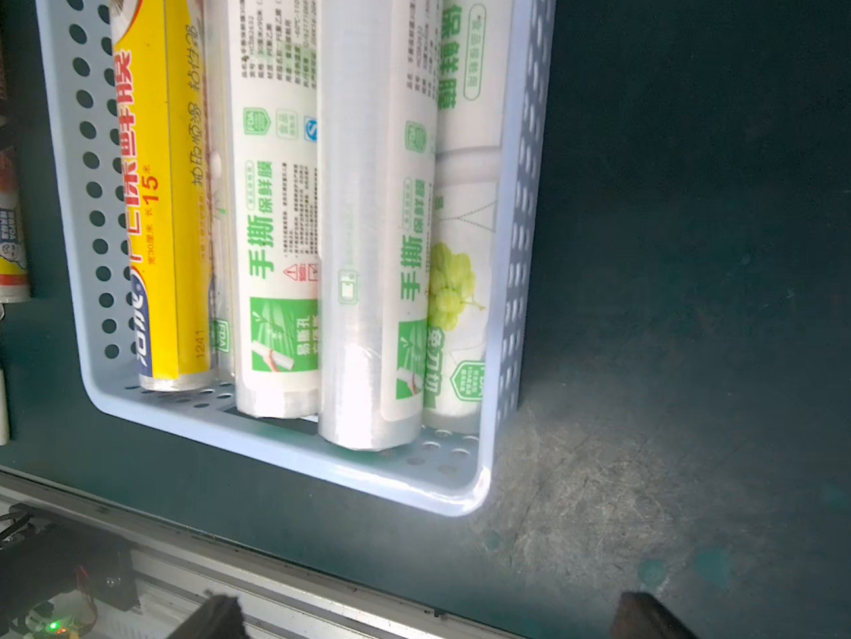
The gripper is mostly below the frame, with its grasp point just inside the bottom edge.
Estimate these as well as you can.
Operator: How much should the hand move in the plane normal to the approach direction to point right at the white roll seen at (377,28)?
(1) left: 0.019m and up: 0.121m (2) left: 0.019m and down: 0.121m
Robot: 1
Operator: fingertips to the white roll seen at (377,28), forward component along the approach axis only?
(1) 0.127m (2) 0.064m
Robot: 1
